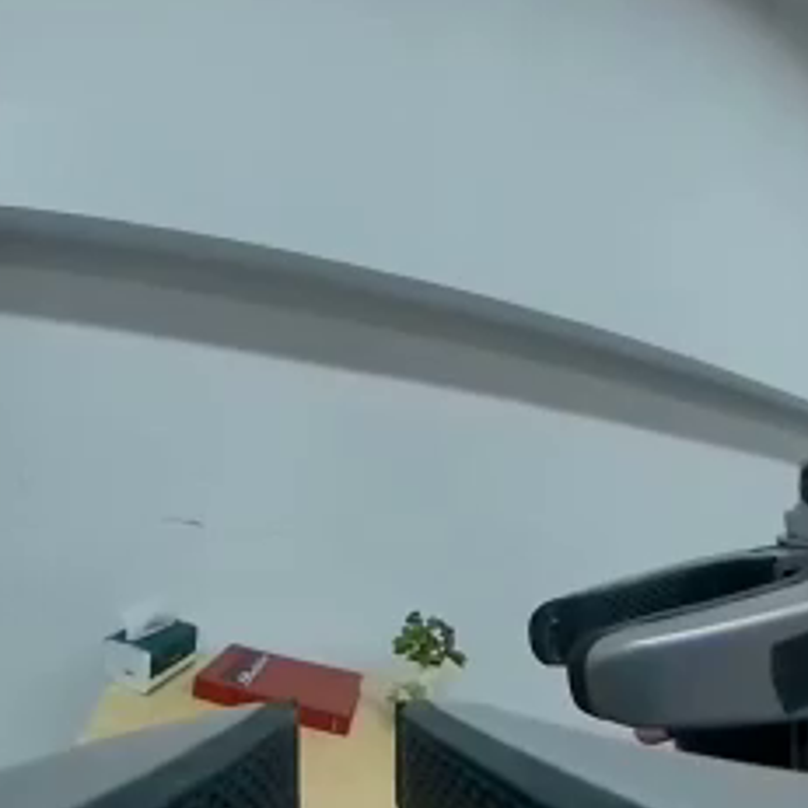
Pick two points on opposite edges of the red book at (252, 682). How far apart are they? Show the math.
Physical span: about 24.6 cm
Edges: (199, 670), (353, 705)
Apparent span = sqrt((353 - 199)^2 + (705 - 670)^2) = 158 px
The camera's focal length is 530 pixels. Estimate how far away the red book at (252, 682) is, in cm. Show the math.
Distance from the camera = focal length * physical span / apparent span = 530 * 24.6 / 158 = 82.5 cm
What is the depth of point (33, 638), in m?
0.89
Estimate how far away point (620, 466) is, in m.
1.16
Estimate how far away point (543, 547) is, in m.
1.11
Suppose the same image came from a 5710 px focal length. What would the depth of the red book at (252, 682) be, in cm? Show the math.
Distance from the camera = focal length * physical span / apparent span = 5710 * 24.6 / 158 = 889.0 cm
